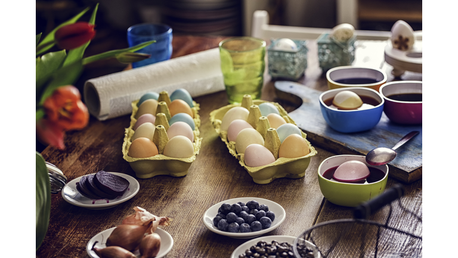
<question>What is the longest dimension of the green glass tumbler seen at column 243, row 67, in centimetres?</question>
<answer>Approximately 13.0 cm.</answer>
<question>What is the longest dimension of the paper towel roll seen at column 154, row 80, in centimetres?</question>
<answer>Approximately 28.2 cm.</answer>
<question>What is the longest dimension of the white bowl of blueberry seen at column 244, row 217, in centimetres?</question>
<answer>Approximately 11.4 cm.</answer>
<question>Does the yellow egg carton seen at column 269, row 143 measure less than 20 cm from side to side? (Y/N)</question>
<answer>Y.</answer>
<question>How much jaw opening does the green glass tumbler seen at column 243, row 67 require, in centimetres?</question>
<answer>Approximately 8.6 cm.</answer>
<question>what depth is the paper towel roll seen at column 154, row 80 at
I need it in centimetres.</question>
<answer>Approximately 133.0 cm.</answer>
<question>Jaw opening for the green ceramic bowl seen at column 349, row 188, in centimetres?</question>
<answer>Approximately 9.5 cm.</answer>
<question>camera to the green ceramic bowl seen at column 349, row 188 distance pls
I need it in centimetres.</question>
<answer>Approximately 93.1 cm.</answer>
